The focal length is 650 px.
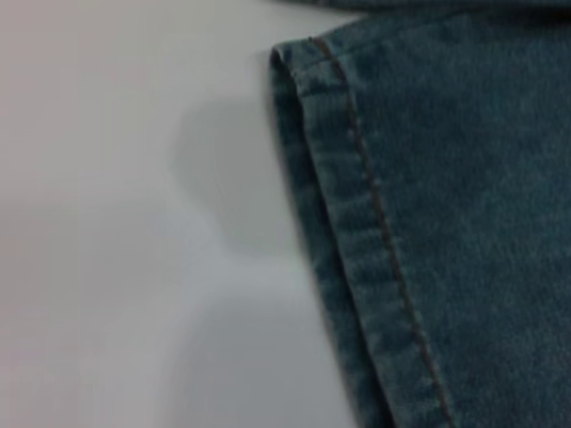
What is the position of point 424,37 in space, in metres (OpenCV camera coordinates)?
(0.046, -0.058, 0.218)

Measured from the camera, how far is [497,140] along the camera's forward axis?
211mm

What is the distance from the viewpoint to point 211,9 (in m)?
0.230

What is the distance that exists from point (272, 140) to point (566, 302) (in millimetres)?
104

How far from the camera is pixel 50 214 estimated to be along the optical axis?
0.678 ft

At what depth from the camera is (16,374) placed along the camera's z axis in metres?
0.193

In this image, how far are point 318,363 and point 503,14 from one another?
0.427 ft

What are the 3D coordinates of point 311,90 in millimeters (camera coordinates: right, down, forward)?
(8, -40, 211)

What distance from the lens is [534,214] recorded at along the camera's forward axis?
0.670ft

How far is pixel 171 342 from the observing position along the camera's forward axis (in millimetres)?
197

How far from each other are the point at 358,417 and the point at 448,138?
0.302 feet

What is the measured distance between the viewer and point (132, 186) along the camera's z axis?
21.0 centimetres

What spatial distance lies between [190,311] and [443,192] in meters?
0.087

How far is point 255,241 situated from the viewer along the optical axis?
0.207 meters

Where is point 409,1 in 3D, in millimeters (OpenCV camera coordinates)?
(41, -71, 219)

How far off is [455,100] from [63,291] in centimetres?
13.8

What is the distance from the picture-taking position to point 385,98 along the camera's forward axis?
8.30 inches

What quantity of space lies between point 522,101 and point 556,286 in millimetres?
61
